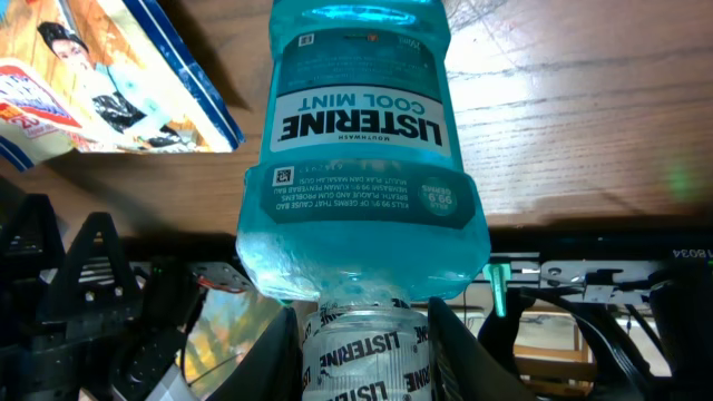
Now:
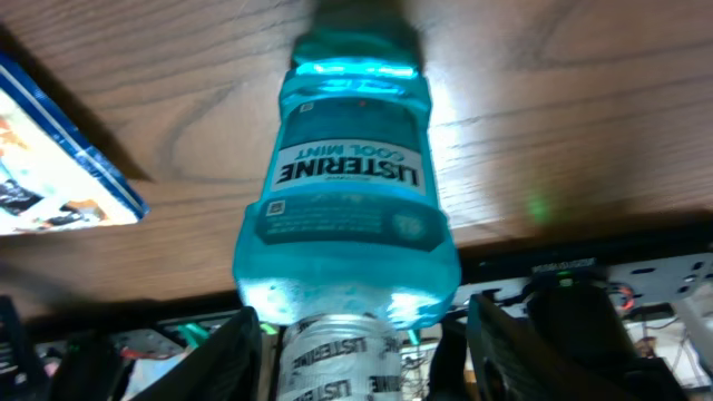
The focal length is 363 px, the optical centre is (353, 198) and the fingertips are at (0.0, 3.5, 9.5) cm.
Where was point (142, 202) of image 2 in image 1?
[237, 130]
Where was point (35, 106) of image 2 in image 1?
[143, 10]
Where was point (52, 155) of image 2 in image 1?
[158, 70]
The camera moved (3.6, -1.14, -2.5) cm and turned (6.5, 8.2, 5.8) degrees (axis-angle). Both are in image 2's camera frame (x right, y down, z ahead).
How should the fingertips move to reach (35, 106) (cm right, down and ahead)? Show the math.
Match in image 1: (143, 10)
Lens distortion: small
With the camera's turn undone = (143, 10) rotated by (-6.5, -8.2, -5.8) degrees = (62, 69)
Shift in y = 69 - 106 = -37 px
Pixels from centre = 69 - 198 = -129 px
Depth = (focal length * move down - pixels from centre * move ahead) / shift = (363 * (-1.14) - (-129) * (-2.5)) / (-37) = (-413.82 - 322.5) / (-37) = -736.32 / (-37) = 19.9 cm
Right of the camera ≈ -17.7 cm
Down from the camera ≈ -5.1 cm
Offset = (right, down, depth) - fingertips = (-17.7, -5.1, 19.9) - (0.0, 3.5, 9.5) = (-17.7, -8.6, 10.4) cm
Between the fingers? no
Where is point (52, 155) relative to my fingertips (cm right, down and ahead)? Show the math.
Match in image 1: (158, 70)
Lens distortion: small
With the camera's turn undone = (158, 70) rotated by (-6.5, -8.2, -5.8) degrees = (82, 129)
Shift in x = 82 - 52 = 30 px
Pixels from centre = 82 - 353 = -271 px
Depth = (focal length * move right - pixels from centre * move ahead) / shift = (363 * 3.6 - (-271) * (-2.5)) / 30 = (1306.8 - 677.5) / 30 = 629.3 / 30 = 21.0 cm
Right of the camera ≈ -17.6 cm
Down from the camera ≈ -2.6 cm
Offset = (right, down, depth) - fingertips = (-17.6, -2.6, 21.0) - (0.0, 3.5, 9.5) = (-17.6, -6.1, 11.5) cm
Between the fingers? no
